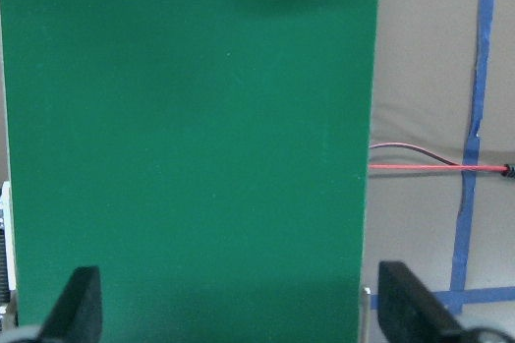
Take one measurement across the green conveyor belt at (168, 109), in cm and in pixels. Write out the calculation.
Physical size ≈ 14.5 cm
Edges: (8, 109), (369, 109)
Size in the image = 369 - 8 = 361 px
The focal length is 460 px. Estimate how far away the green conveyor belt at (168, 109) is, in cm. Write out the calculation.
Depth = focal length × physical size / size in the image = 460 × 14.5 / 361 = 18.5 cm
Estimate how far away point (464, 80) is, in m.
0.270
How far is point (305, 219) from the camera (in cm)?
19.6
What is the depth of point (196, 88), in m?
0.184
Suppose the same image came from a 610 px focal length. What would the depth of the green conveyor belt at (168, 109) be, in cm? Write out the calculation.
Depth = focal length × physical size / size in the image = 610 × 14.5 / 361 = 24.5 cm
